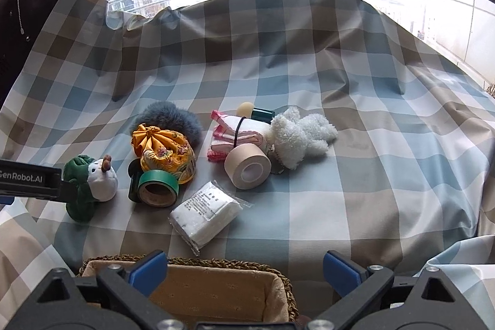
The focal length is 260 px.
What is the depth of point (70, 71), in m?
0.514
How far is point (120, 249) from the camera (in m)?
0.269
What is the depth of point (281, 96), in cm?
45.7
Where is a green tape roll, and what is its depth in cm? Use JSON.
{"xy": [158, 189], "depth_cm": 28.6}
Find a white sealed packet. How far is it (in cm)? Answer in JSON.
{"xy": [206, 216], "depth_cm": 24.7}
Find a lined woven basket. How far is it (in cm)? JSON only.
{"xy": [213, 294], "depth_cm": 25.2}
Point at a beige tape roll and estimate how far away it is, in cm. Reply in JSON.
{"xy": [247, 168], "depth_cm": 28.0}
